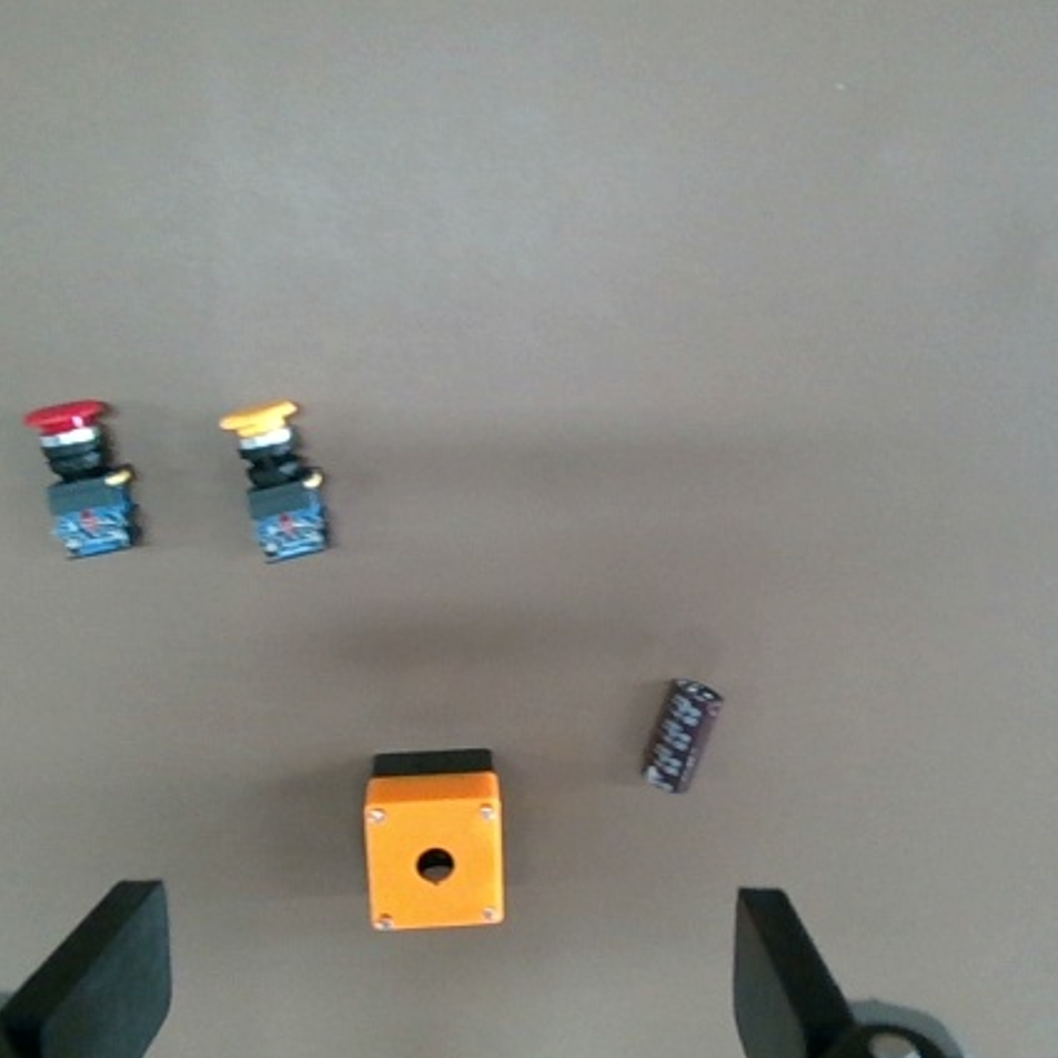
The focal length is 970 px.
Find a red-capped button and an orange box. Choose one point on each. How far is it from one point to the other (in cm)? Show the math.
Red-capped button: pixel (61, 417), depth: about 48.3 cm
Orange box: pixel (432, 804), depth: about 51.9 cm
Offset in the image plane: about 27.4 cm
Depth offset = 51.9 - 48.3 = 3.6 cm
Distance = sqrt(offset in the image plane^2 + depth offset^2) = sqrt(27.4^2 + 3.6^2) = 27.6 cm
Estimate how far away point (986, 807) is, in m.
0.619
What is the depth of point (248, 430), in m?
0.493
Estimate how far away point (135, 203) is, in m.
0.484
